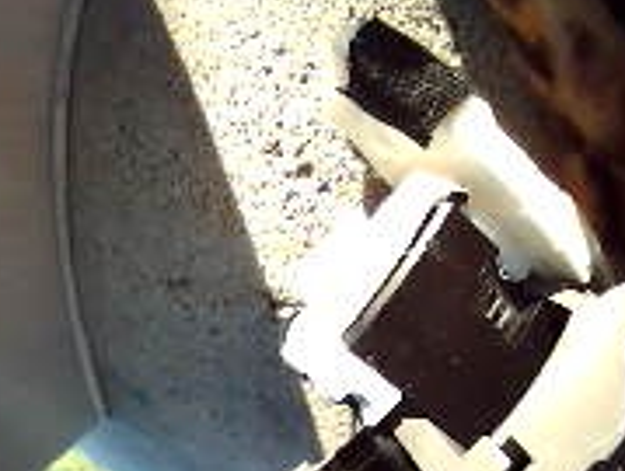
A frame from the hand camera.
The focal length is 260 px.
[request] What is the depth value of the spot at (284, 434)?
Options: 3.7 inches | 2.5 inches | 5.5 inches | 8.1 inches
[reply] 3.7 inches
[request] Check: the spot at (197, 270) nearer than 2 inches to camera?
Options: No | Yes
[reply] No
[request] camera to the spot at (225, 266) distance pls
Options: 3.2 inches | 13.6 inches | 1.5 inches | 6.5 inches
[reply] 3.2 inches
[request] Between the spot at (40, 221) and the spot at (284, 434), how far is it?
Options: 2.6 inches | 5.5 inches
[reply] 5.5 inches
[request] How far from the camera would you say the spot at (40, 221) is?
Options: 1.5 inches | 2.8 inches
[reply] 2.8 inches
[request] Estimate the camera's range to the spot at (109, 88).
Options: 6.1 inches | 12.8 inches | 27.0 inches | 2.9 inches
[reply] 2.9 inches
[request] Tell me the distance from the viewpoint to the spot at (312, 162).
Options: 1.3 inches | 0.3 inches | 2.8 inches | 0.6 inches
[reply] 2.8 inches
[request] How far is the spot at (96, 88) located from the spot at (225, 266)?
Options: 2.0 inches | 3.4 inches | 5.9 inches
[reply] 3.4 inches
